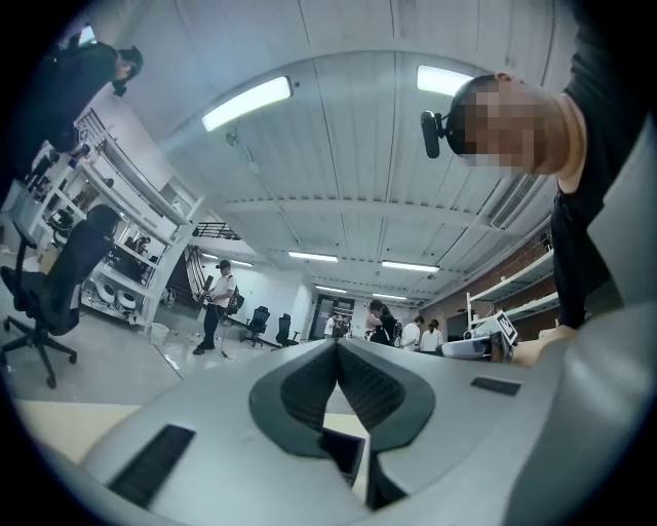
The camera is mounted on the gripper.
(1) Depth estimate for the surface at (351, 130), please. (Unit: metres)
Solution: 1.398 m
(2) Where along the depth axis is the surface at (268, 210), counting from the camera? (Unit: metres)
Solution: 2.699 m
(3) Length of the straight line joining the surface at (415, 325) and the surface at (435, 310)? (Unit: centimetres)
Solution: 207.1 cm
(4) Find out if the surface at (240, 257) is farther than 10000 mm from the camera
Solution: No
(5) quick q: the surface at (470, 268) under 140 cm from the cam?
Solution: No
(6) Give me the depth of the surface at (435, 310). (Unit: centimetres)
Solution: 453.0 cm
